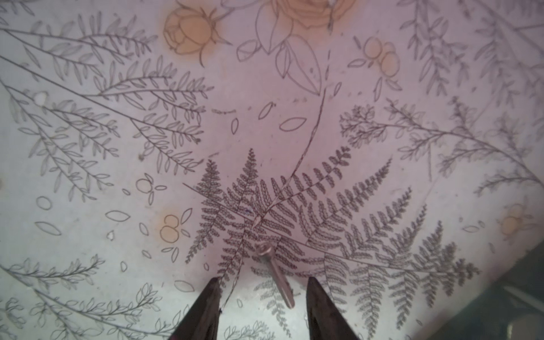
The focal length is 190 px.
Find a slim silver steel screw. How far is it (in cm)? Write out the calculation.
Pixel: (265, 249)
Opposite edges: (262, 244), (290, 308)
Span in the image = sqrt((290 - 262)^2 + (308 - 244)^2) = 70 px
Physical span: about 3.8 cm
Depth = focal length * physical span / span in the image = 190 * 3.8 / 70 = 10.3 cm
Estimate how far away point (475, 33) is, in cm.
8.5
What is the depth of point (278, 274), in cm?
9.8
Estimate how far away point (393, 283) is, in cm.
10.3
